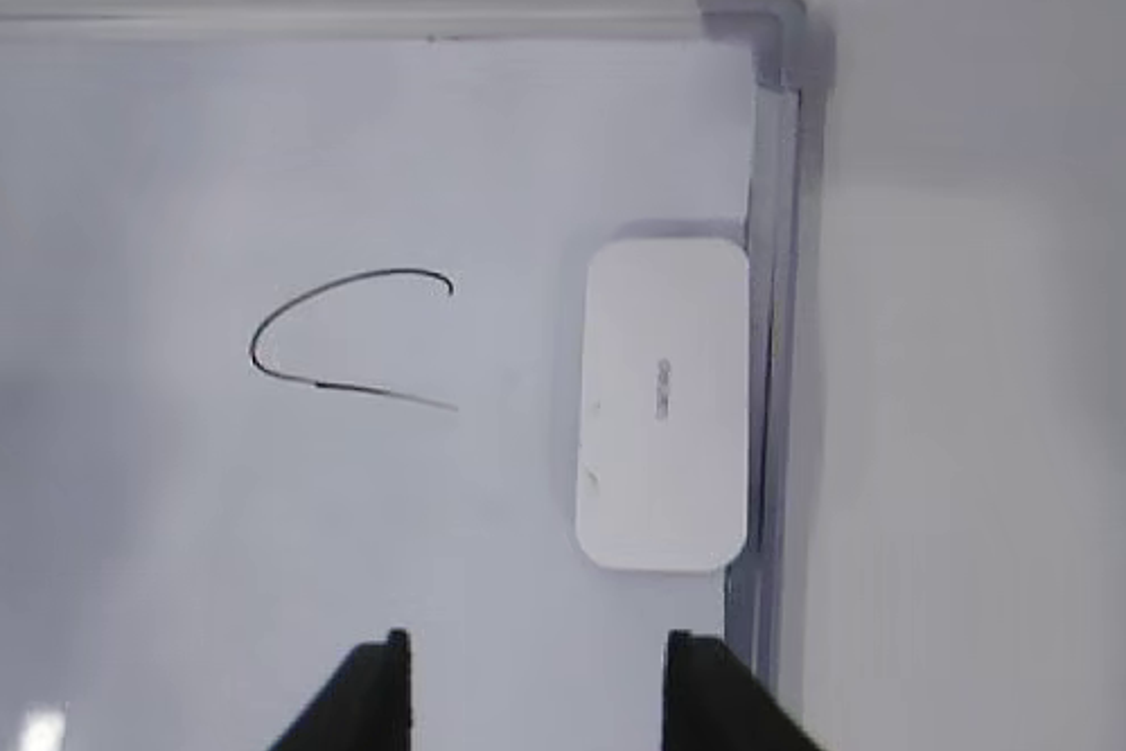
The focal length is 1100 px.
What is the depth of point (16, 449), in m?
0.468
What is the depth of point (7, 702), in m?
0.440
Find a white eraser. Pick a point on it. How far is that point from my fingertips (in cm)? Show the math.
Where the fingertips would meet: pixel (529, 712), depth ≈ 12.1 cm
White eraser: pixel (662, 474), depth ≈ 39.7 cm
Ahead = object depth − fingertip depth = 39.7 − 12.1 = 27.6 cm
Right of the fingertips ≈ 4.5 cm
Down from the fingertips ≈ -2.7 cm
Total distance = √(ahead² + right² + down²) = √(27.6² + 4.5² + (-2.7)²) = 28.1 cm
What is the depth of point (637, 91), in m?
0.470
